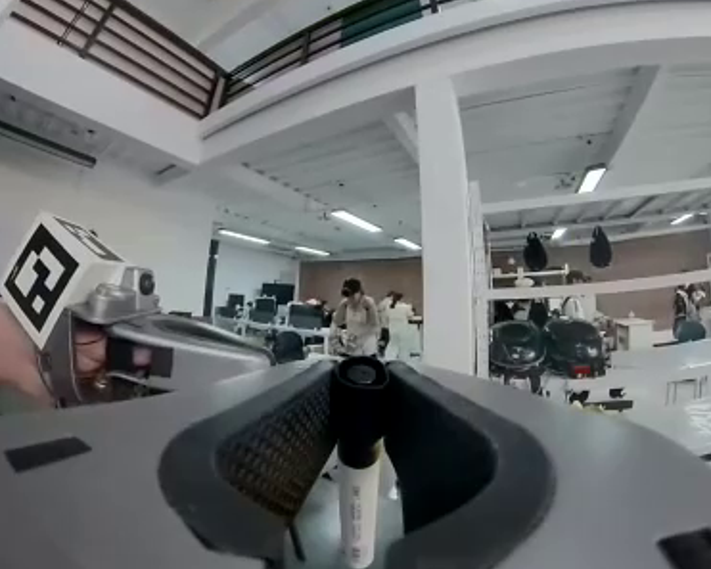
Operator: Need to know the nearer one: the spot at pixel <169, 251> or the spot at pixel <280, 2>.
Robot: The spot at pixel <280, 2>
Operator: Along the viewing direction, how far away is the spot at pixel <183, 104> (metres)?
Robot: 2.44m
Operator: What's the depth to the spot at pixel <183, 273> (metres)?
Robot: 3.96m
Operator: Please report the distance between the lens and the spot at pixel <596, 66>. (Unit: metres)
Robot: 1.00m
